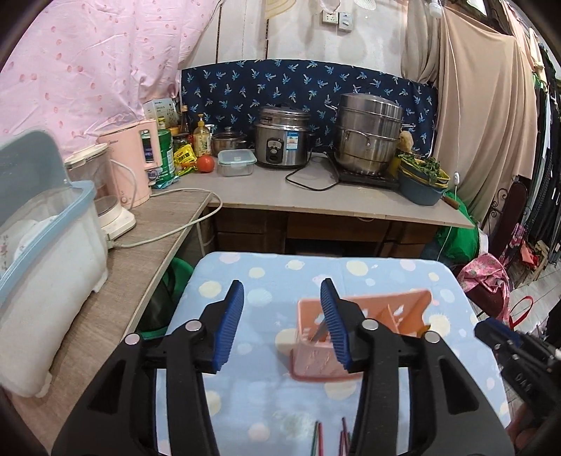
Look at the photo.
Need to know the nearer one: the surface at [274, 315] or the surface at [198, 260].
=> surface at [274, 315]
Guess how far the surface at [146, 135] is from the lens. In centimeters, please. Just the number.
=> 55.1
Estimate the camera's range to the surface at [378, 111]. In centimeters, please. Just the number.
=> 66.2
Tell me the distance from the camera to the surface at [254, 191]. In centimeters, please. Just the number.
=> 71.9
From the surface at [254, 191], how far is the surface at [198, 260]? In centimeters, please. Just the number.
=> 32.6
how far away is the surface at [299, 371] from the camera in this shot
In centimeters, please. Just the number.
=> 25.6
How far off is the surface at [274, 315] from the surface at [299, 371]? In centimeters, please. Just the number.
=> 13.3
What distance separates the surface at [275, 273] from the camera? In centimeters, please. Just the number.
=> 46.9
